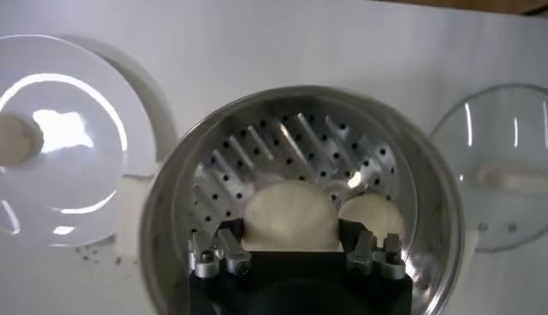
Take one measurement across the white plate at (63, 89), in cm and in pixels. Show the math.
True span ≈ 31.4 cm
Edges: (77, 46), (77, 245)
Apparent span = 245 - 46 = 199 px
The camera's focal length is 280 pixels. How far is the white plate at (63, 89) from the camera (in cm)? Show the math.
Depth = focal length * true span / apparent span = 280 * 31.4 / 199 = 44.2 cm
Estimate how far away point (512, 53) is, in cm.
43.7
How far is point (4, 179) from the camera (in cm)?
44.4
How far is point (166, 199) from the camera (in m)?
0.286
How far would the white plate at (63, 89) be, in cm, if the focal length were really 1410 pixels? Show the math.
Depth = focal length * true span / apparent span = 1410 * 31.4 / 199 = 222.5 cm
